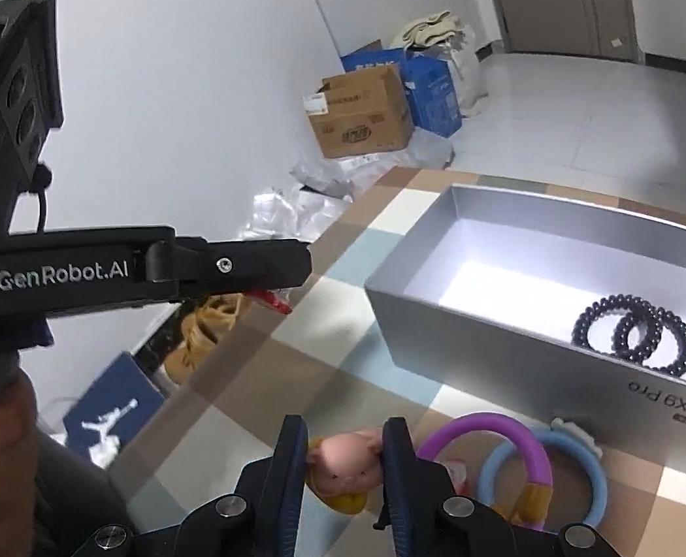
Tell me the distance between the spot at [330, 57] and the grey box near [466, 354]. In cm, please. 133.5 centimetres
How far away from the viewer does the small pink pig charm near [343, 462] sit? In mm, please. 109 millimetres
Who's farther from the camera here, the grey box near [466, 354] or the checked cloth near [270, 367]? The checked cloth
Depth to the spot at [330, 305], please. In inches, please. 11.2 inches
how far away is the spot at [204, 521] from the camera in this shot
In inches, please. 2.6 inches
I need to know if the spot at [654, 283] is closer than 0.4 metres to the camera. Yep
